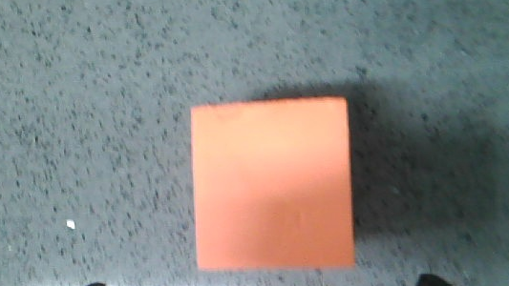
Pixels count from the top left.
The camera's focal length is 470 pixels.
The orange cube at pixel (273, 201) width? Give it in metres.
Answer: Around 0.059 m
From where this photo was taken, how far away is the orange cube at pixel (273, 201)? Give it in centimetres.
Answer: Around 17.7 cm
